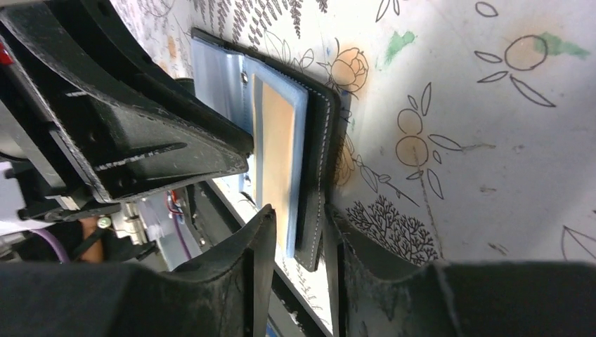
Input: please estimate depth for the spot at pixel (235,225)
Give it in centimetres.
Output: 28.1 cm.
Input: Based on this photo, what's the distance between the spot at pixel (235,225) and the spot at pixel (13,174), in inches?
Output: 9.7 in.
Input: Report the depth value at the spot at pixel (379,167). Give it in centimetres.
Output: 11.8 cm.
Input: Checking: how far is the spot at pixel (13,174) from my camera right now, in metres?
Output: 0.315 m.
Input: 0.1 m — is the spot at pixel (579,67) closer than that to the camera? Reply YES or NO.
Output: YES.
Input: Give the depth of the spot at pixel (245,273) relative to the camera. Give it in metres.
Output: 0.072 m.
